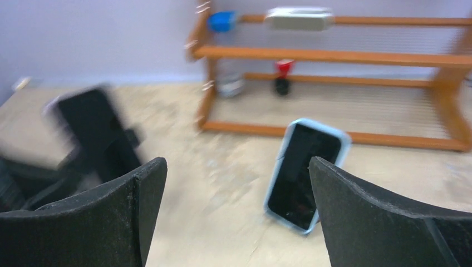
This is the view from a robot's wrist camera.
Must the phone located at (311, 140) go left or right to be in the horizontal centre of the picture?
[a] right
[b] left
[b]
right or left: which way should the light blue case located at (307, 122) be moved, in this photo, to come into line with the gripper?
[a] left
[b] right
[a]
